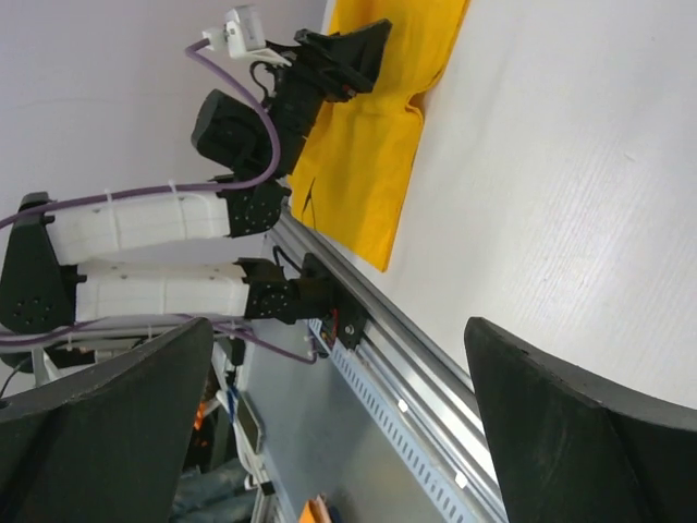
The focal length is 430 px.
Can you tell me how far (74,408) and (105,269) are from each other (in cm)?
46.2

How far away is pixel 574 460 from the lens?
8.1cm

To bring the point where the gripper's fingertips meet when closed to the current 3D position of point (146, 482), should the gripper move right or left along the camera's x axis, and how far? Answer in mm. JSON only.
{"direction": "left", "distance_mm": 44}

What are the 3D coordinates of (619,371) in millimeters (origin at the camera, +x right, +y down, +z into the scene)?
(195, 76, 305)

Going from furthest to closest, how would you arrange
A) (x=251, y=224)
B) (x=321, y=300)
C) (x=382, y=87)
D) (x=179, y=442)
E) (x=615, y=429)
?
(x=321, y=300)
(x=382, y=87)
(x=251, y=224)
(x=179, y=442)
(x=615, y=429)

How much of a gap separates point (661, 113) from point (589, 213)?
0.08 m

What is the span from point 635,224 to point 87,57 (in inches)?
29.18

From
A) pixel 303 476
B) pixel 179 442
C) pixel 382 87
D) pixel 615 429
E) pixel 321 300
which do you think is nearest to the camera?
pixel 615 429

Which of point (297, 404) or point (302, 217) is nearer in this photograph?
point (302, 217)

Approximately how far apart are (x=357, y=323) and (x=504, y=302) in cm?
24.3

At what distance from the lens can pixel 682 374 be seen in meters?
0.27

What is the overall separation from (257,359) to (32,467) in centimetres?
92.3

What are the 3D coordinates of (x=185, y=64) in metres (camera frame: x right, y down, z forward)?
(-0.269, -0.331, 0.699)

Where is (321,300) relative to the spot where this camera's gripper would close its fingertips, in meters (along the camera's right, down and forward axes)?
(-0.035, 0.031, 0.480)

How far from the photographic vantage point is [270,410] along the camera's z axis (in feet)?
2.90

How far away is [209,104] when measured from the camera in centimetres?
45.3

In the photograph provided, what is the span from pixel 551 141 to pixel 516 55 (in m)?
0.09

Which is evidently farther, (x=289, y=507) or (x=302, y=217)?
(x=289, y=507)

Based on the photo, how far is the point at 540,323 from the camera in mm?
358

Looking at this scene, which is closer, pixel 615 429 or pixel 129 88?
pixel 615 429

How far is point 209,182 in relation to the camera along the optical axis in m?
0.48

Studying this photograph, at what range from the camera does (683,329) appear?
0.889 ft

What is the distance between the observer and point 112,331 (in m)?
0.75

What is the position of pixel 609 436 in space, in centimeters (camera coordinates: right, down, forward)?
(4.3, 2.8, 7.0)

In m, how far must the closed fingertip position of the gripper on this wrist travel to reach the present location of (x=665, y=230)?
0.25

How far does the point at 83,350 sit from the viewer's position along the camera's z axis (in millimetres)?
707

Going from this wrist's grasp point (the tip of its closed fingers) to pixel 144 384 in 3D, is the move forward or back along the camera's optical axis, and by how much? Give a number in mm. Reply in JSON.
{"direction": "back", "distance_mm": 51}
